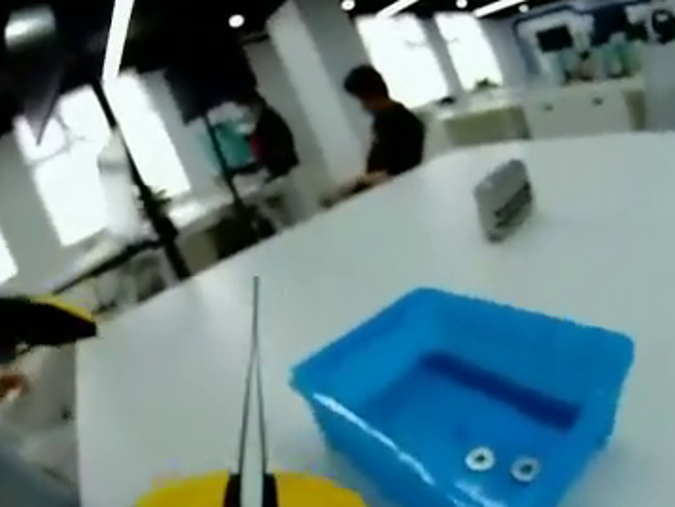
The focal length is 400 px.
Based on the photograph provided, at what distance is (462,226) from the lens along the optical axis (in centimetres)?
54.9

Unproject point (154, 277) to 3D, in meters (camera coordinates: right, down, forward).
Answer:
(-1.030, 0.130, 2.093)

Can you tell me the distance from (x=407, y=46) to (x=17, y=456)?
20.398 feet

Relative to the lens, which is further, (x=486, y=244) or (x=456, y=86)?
(x=456, y=86)

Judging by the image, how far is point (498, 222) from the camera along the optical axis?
17.75 inches

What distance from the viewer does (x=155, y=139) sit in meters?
3.869

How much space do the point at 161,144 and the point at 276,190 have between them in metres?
2.346

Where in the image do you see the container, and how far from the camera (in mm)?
[469, 405], 230 mm

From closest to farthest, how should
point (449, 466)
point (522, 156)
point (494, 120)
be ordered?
1. point (449, 466)
2. point (522, 156)
3. point (494, 120)

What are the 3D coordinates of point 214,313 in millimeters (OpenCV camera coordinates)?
(-170, 84, 536)

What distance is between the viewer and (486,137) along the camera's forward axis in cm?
312.6

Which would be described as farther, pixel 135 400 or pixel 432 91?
pixel 432 91

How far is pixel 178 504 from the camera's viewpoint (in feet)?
0.236

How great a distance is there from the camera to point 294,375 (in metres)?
0.235

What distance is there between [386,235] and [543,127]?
7.659 feet

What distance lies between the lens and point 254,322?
46.4 centimetres

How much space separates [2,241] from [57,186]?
2.746ft

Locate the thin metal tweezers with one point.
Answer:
(252, 381)

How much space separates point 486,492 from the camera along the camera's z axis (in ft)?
0.542
